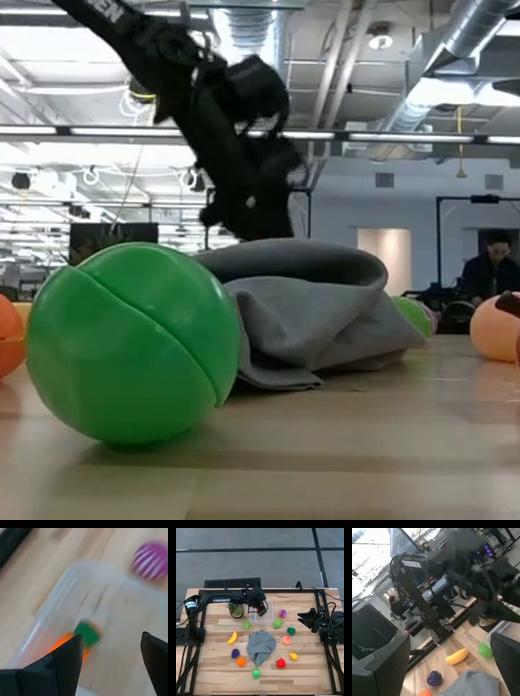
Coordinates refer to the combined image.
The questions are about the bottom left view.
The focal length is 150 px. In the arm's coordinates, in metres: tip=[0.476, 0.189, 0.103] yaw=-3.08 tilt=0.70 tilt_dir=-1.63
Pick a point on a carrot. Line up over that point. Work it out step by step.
Carrot: at (88, 633)
Spot straight below the gripper: (97, 652)
Gap right in the picture ≈ -0.014 m
Gap up in the picture ≈ 0.017 m
Picture right, in the arm's axes = (cos(yaw), sin(yaw)) = (cos(-3.08), sin(-3.08)) = (-0.998, -0.062)
Picture up, in the arm's axes = (-sin(yaw), cos(yaw)) = (0.062, -0.998)
Move = gap right × picture right + gap up × picture up = -0.014 × (-0.998, -0.062) + 0.017 × (0.062, -0.998) = (0.015, -0.016) m
Target = tip + move = (0.476, 0.189) + (0.015, -0.016) = (0.491, 0.173) m
Distance to move = √(0.015² + (-0.016)²) = 0.022 m
Lined up to begin with (within 0.02 m)? 0.022 ≥ 0.02, so no
